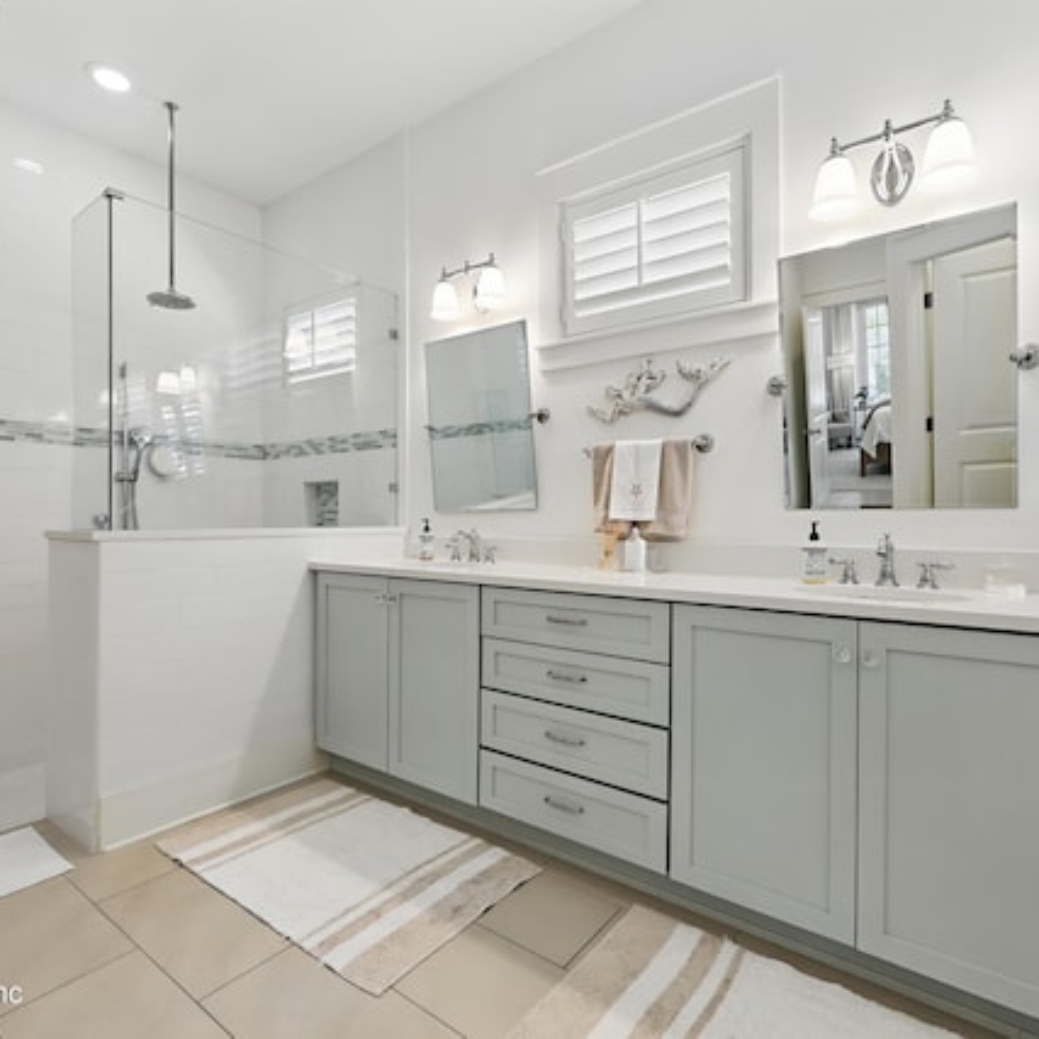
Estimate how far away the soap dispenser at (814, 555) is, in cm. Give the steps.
Opposite edges: (815, 520), (815, 583)
Real span ≈ 18.2 cm
Apparent span = 583 - 520 = 63 px
Focal length ≈ 660 px
Distance from the camera = focal length · real span / apparent span = 660 · 18.2 / 63 = 190.7 cm
